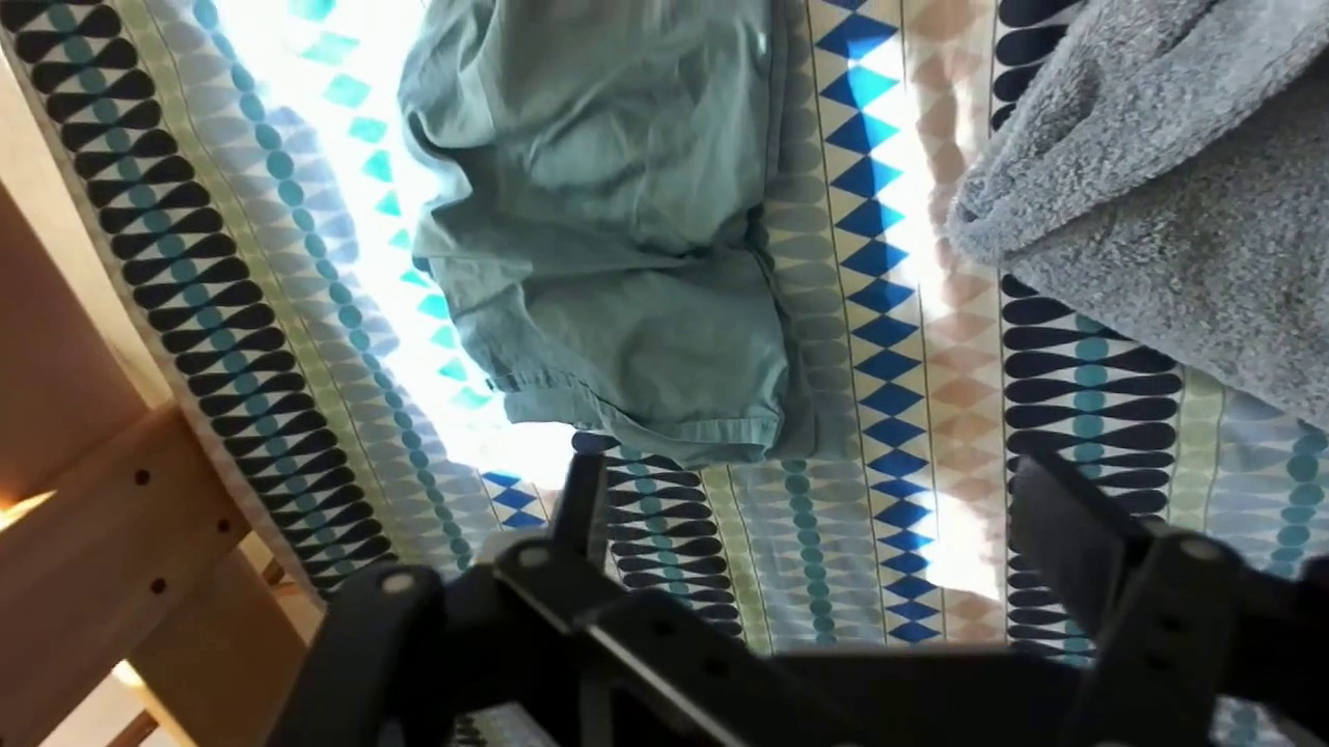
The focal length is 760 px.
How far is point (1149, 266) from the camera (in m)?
0.375
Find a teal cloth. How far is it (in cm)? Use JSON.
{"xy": [593, 105], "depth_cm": 40.0}
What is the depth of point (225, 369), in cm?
60.8
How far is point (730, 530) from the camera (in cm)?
59.4
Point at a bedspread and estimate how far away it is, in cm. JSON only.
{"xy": [214, 107], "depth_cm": 49.8}
